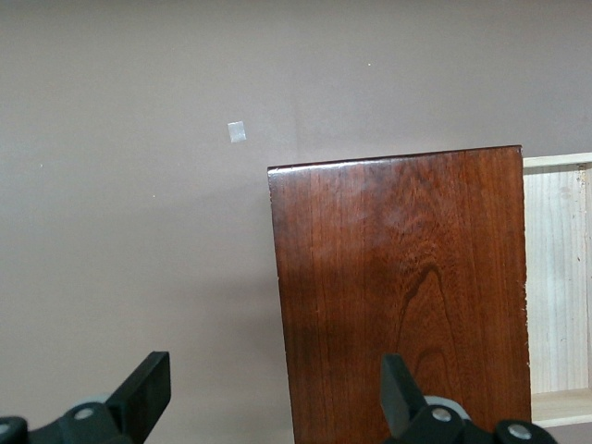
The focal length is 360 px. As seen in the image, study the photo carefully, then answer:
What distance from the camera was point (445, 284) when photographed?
0.368 metres

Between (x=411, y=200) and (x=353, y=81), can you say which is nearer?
(x=411, y=200)

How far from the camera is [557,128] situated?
56.1cm

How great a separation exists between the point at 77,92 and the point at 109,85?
0.052 meters

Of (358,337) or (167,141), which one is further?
(167,141)

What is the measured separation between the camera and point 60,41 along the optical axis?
54.6 cm

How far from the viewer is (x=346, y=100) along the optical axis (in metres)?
0.556

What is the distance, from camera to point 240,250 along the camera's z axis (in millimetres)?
576

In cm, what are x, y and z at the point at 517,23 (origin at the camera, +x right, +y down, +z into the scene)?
(33.7, -31.2, 54.7)

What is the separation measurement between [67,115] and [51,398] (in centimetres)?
46.7

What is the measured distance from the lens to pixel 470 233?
364mm

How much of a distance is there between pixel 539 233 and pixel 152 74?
0.600 m

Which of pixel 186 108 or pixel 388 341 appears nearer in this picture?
pixel 388 341

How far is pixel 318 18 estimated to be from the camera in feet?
1.788

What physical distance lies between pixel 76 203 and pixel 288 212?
40.3 centimetres

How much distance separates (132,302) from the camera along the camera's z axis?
1.911ft

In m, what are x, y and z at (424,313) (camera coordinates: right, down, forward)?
(0.130, 0.090, 0.371)

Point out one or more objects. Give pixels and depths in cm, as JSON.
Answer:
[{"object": "box", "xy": [397, 277], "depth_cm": 36.8}]
